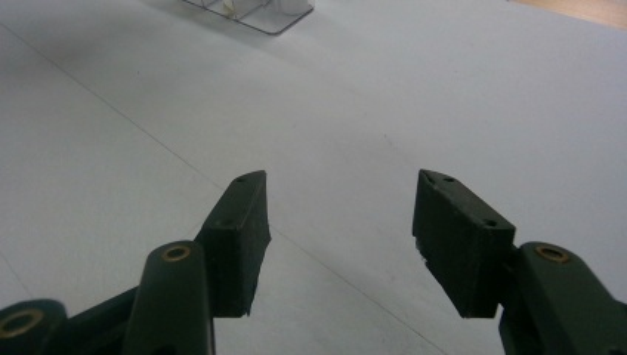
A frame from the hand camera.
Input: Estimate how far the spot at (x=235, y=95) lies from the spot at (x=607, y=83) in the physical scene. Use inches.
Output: approximately 10.1 inches
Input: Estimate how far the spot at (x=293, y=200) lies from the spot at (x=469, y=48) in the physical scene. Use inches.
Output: approximately 7.5 inches
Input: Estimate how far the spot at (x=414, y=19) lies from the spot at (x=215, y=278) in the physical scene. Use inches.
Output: approximately 10.8 inches
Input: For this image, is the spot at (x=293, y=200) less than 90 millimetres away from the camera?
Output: nope
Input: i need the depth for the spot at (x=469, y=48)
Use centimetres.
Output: approximately 24.8 centimetres
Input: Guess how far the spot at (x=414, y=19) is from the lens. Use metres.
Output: approximately 0.272 metres
